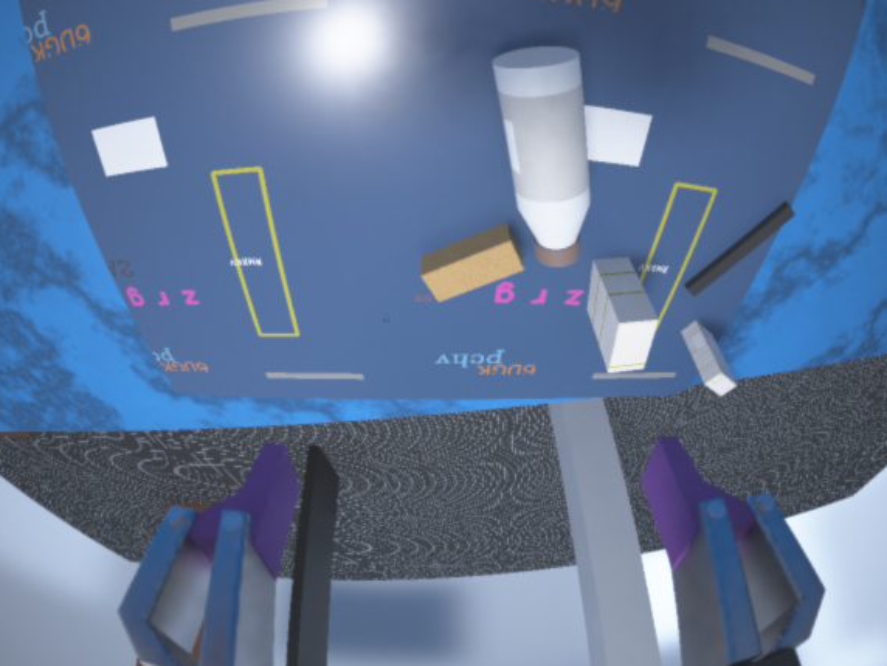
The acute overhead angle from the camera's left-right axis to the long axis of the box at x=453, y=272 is 26°.
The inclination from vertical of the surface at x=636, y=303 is 0°.
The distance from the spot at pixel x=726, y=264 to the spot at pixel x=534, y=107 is 22.2 cm.
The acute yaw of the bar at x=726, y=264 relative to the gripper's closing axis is 53°.
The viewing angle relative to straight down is 46°.
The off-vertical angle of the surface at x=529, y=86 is 68°.
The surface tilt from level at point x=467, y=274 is 0°.
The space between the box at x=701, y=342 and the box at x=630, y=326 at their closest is 7.8 cm.
